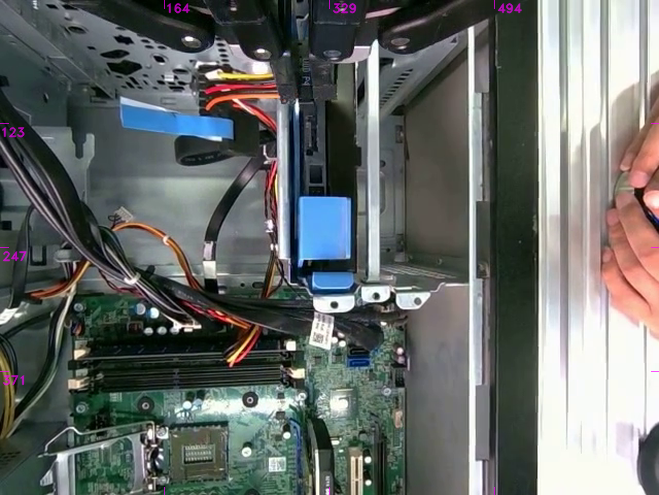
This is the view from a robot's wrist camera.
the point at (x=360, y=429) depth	32 centimetres
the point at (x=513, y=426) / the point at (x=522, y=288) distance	6 centimetres
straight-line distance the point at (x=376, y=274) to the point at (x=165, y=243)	20 centimetres
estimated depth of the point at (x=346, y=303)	17 centimetres
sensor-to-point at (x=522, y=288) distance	16 centimetres
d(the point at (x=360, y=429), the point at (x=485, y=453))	16 centimetres
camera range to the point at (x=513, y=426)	16 centimetres
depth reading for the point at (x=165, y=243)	31 centimetres
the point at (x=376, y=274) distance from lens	18 centimetres
